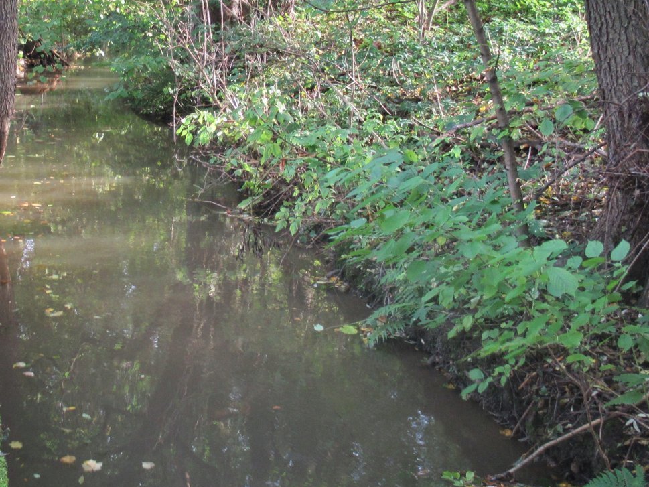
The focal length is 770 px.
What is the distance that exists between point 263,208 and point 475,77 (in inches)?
94.6

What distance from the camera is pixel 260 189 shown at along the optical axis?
25.8ft

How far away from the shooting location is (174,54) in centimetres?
1052

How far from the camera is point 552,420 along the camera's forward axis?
4.40 metres

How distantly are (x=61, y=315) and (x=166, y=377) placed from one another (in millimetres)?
1248

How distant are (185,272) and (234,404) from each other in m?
2.25

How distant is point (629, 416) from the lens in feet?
12.3

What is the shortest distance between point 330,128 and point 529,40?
331 cm

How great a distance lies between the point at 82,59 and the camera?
67.7 feet

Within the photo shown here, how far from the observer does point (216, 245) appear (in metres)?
7.59

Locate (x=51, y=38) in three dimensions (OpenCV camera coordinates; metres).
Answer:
(-5.53, -4.18, 14.78)

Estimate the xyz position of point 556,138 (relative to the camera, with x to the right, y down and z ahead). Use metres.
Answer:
(1.28, -0.61, 4.68)

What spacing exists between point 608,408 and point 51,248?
5.07m

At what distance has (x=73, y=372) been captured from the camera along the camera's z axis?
16.0 feet

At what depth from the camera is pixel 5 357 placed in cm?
497

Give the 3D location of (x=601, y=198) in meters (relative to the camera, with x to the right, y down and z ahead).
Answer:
(1.68, -0.29, 5.19)

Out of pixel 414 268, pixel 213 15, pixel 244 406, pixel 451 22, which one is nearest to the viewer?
pixel 414 268

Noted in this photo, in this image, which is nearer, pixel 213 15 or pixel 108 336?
pixel 108 336

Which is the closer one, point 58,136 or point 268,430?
point 268,430

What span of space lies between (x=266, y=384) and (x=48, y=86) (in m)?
14.3

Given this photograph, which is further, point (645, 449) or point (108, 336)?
point (108, 336)

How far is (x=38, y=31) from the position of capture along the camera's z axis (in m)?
14.6

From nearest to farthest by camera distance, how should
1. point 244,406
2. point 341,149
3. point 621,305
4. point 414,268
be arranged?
point 414,268, point 621,305, point 244,406, point 341,149
